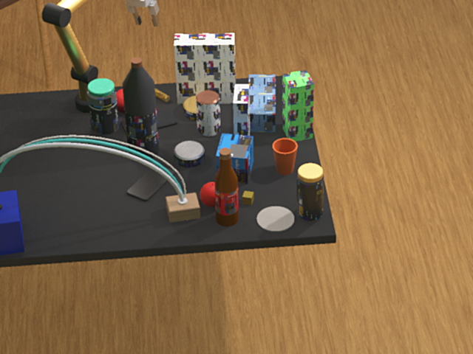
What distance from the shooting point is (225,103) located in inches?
155.42

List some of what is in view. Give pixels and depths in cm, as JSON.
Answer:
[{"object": "jar", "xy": [103, 106], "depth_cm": 377.2}, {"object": "coaster", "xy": [275, 219], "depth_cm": 354.2}]

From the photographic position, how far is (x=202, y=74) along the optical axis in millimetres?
3880

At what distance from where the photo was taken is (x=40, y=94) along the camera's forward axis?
4001mm

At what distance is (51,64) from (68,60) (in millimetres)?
202

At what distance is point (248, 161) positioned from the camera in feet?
11.931

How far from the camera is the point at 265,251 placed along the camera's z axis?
4.337m

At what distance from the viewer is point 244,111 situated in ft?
11.970

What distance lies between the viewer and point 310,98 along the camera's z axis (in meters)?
3.721

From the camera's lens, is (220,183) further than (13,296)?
No

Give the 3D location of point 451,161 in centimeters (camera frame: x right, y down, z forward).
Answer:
(75.2, -5.3, 467.2)

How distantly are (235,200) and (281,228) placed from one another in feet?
0.480

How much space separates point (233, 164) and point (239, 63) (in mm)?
1583

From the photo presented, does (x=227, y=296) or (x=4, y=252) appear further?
(x=227, y=296)

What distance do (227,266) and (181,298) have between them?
0.657 ft

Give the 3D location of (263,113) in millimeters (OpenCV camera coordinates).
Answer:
(77, -181, 3801)

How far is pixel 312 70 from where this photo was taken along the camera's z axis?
16.774 ft
